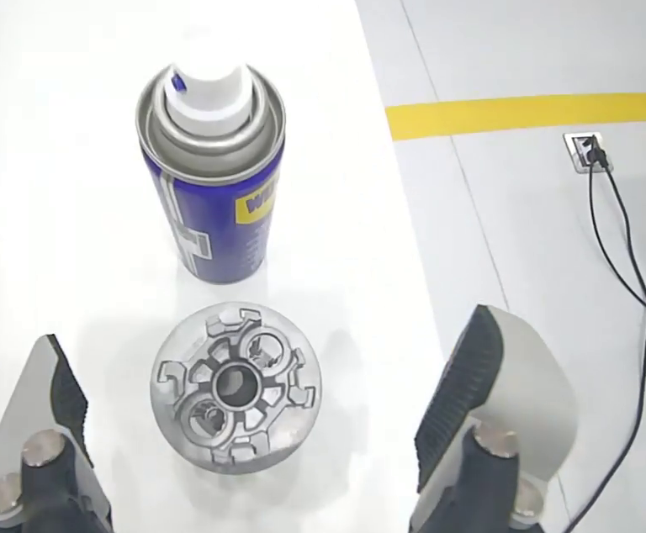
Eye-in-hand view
What's the depth of the blue spray can at (210, 179) in this frame? Report lengths in m. Answer in JSON.

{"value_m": 0.113}

Depth comparison between the surface at (23, 440) and the surface at (378, 380): which is farther? Answer in JSON.

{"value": "surface at (378, 380)"}

Give me the depth of the surface at (385, 474). Report lengths in m. Answer in JSON.

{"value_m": 0.182}

How far into the scene is the surface at (553, 195), counting from the camera? Report lengths in m. Answer in JSON.

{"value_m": 1.060}

Depth reading at the surface at (643, 428)? Report lengths in m. Answer in JSON.

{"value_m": 0.882}

